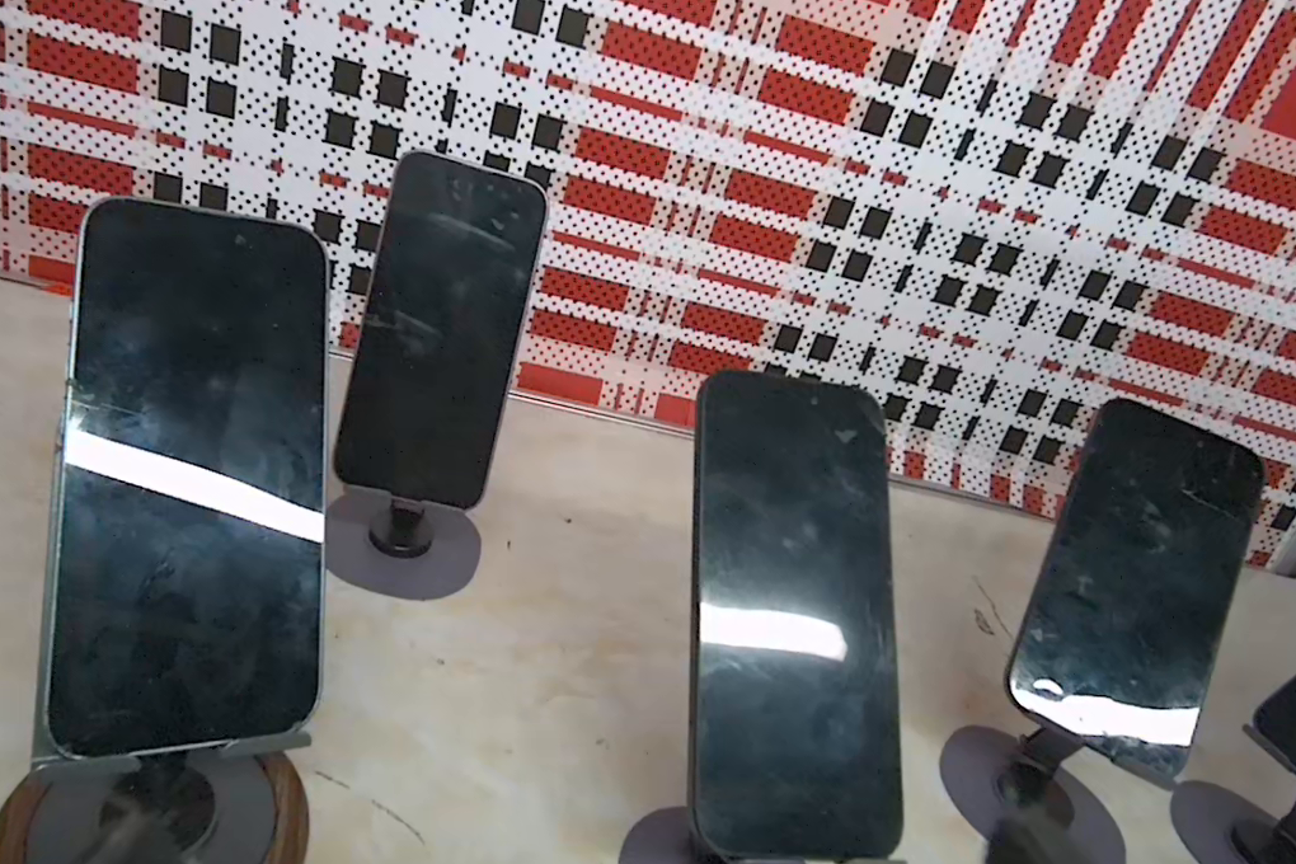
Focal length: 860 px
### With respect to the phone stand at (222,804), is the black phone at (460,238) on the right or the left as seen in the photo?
right

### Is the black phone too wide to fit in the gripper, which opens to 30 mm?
Yes

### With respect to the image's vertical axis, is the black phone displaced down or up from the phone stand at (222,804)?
up

